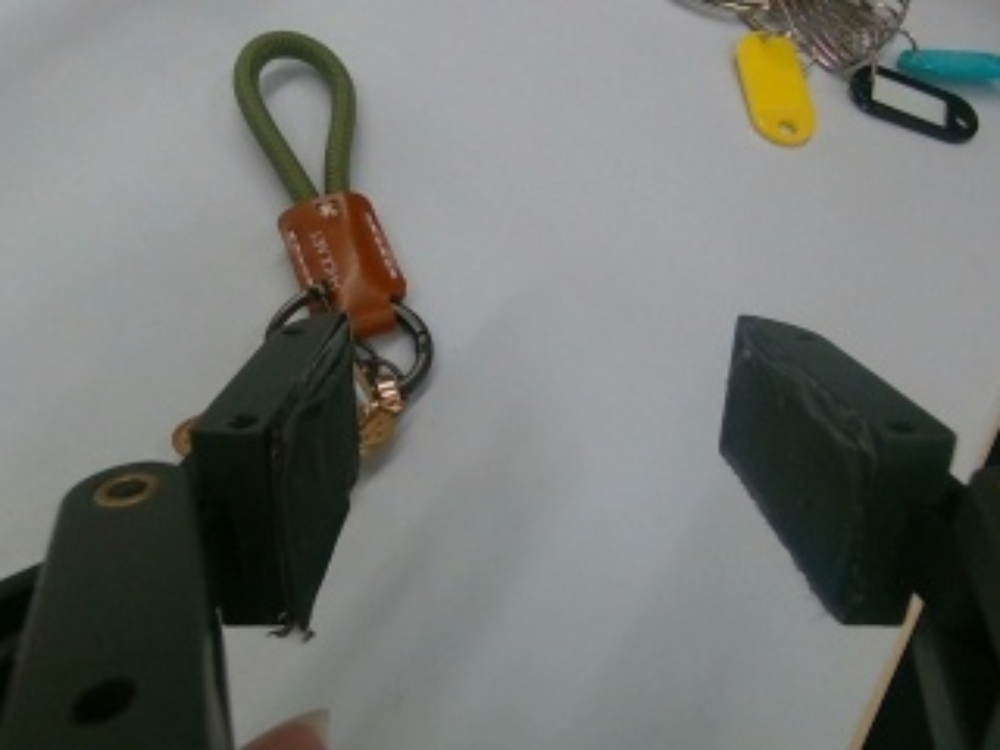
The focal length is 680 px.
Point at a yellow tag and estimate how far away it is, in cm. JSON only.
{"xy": [779, 101], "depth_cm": 22.7}
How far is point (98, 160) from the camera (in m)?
0.188
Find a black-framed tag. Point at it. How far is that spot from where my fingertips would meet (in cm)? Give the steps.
Where the fingertips would meet: pixel (530, 346), depth ≈ 10.8 cm
Black-framed tag: pixel (907, 101), depth ≈ 23.7 cm
Forward = object depth − fingertip depth = 23.7 − 10.8 = 12.9 cm
Right of the fingertips ≈ 13.9 cm
Down from the fingertips ≈ -9.2 cm
Distance = √(forward² + right² + down²) = √(12.9² + 13.9² + (-9.2)²) = 21.1 cm
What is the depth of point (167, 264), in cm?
17.8
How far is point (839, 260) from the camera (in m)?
0.207
